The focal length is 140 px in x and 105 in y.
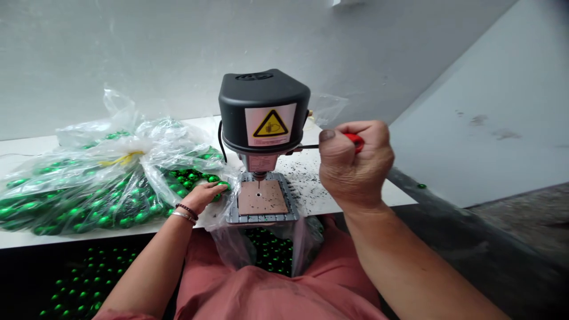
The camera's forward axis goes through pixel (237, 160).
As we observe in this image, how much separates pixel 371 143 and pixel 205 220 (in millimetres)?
364

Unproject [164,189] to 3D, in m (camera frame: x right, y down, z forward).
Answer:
(-0.176, 0.093, 0.335)

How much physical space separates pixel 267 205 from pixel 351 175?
0.781 ft

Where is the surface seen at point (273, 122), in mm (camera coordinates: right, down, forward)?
(30, -40, 112)

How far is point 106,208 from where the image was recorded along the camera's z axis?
315 millimetres

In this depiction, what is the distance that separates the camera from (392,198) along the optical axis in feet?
1.135

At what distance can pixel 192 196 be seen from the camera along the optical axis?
29.7 centimetres

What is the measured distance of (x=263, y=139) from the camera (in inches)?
4.97

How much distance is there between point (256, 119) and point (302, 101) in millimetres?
47

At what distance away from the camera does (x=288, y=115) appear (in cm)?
11.0

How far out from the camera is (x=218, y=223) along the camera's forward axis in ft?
1.016

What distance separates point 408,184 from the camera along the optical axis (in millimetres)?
1101

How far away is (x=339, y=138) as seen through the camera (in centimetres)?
12.2

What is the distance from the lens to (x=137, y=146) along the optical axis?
373 mm

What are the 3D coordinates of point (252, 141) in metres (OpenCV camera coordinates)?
(0.015, -0.022, 0.129)

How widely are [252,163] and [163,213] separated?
29.2 cm
